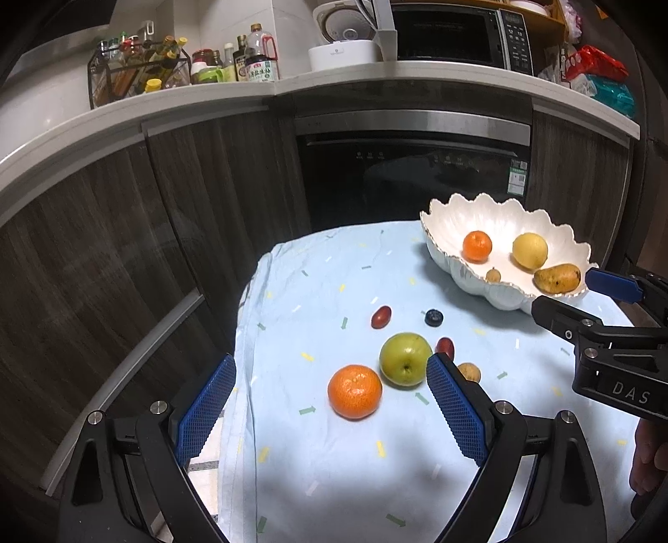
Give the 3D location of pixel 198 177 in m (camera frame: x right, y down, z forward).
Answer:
(-0.255, -0.206, 0.415)

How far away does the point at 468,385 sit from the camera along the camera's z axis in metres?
0.080

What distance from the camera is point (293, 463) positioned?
0.549 feet

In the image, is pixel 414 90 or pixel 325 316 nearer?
pixel 325 316

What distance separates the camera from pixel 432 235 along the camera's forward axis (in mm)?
345

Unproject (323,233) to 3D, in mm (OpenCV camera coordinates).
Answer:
(-14, -95, 471)

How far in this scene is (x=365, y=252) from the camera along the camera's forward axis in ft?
1.324

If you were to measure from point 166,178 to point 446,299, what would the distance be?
479 millimetres

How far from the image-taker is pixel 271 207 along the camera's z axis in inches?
25.52

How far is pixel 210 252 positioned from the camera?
1.604ft

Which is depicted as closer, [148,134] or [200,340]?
[148,134]

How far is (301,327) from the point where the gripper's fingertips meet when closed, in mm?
160

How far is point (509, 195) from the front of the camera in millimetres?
469

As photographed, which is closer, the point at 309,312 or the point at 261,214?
the point at 309,312

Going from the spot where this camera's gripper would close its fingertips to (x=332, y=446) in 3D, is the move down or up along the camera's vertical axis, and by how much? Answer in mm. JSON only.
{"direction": "down", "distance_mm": 96}

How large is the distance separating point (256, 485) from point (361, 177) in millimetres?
644

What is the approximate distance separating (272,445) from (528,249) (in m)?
0.397

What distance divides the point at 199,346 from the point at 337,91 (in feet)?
2.173

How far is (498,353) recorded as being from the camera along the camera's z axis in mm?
224

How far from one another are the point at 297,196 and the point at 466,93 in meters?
0.533

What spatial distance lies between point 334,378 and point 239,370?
0.105 m

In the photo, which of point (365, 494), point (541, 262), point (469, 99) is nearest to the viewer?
point (365, 494)

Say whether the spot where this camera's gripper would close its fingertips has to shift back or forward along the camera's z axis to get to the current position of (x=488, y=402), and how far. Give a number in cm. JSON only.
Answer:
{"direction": "back", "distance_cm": 6.1}

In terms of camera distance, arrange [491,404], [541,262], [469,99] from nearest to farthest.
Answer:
[491,404] < [541,262] < [469,99]

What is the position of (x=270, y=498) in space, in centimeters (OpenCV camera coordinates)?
(-4.6, 16.4, 14.2)

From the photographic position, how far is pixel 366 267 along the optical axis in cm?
37.2

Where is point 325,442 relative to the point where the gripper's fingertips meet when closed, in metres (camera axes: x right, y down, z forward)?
(-0.004, 0.094, 0.051)
